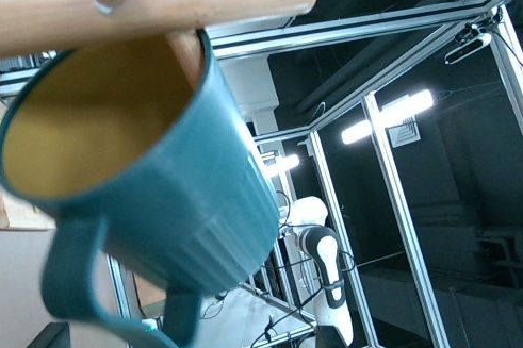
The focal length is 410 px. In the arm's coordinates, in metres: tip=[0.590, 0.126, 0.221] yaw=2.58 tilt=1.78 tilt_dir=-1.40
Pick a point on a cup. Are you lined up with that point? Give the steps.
Cup: at (154, 180)
Where the gripper would land, going straight down: (195, 329)
Offset right in the image ≈ -0.020 m
Offset up in the image ≈ -0.073 m (measured parallel to the ground, though from here the point appears above the landing spot)
Image right, in the arm's axes = (cos(yaw), sin(yaw)) = (cos(2.58), sin(2.58)) = (-0.846, 0.533)
Image up, in the arm's axes = (-sin(yaw), cos(yaw)) = (-0.533, -0.846)
Move = offset right * image right + offset up * image up = -0.020 * (-0.846, 0.533) + (-0.073) * (-0.533, -0.846) = (0.056, 0.051) m
Target = tip + move = (0.590, 0.126) + (0.056, 0.051) = (0.646, 0.177) m
Distance to move = sqrt(0.056^2 + 0.051^2) = 0.076 m
Lined up (within 0.02 m)? 0.076 >= 0.02, so no
